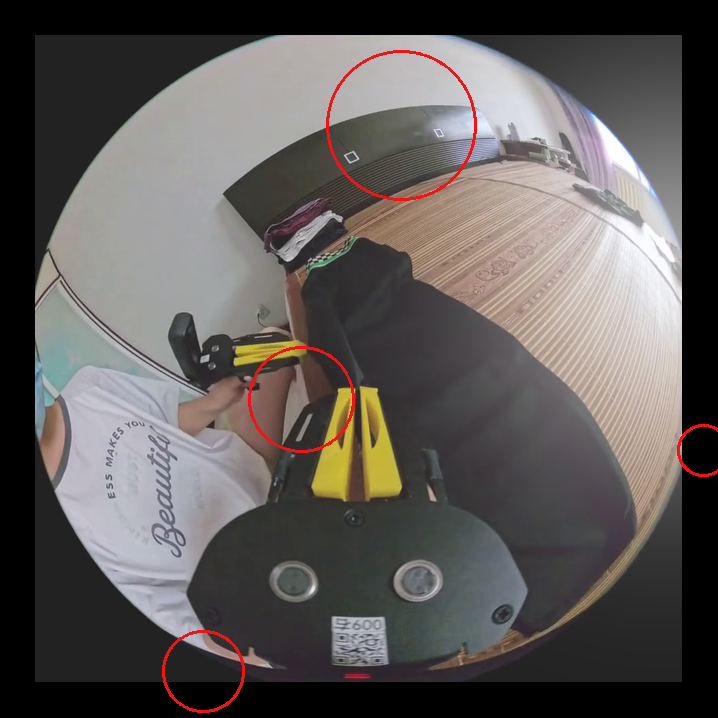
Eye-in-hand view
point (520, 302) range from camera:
10 inches
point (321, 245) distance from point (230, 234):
30 inches
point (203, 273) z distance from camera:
41 inches
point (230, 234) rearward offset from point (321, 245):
6 inches
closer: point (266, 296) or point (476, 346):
Point (476, 346)
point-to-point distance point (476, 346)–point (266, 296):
60 inches
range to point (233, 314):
54 inches
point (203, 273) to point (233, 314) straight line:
16 inches
